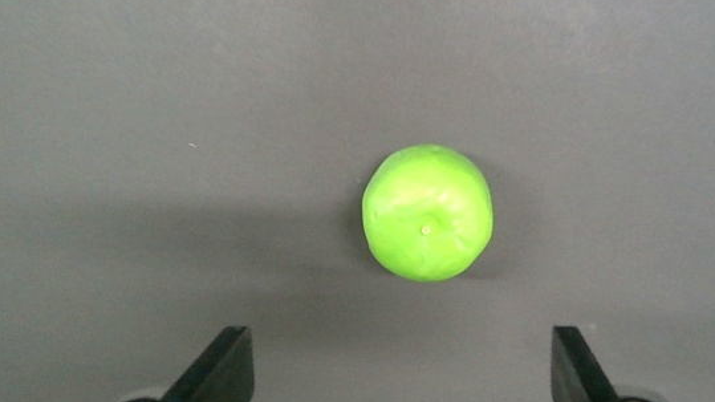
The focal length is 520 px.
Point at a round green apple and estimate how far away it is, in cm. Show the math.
Position in the image: (426, 198)
Endpoints: (427, 145), (427, 280)
Size in pixels = 280 - 145 = 135 px
Actual size ~ 7.4 cm
Distance from the camera = focal length * actual size / size in pixels = 520 * 7.4 / 135 = 28.5 cm
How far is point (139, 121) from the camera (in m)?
0.332
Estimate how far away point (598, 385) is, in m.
0.116
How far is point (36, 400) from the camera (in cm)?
35.7
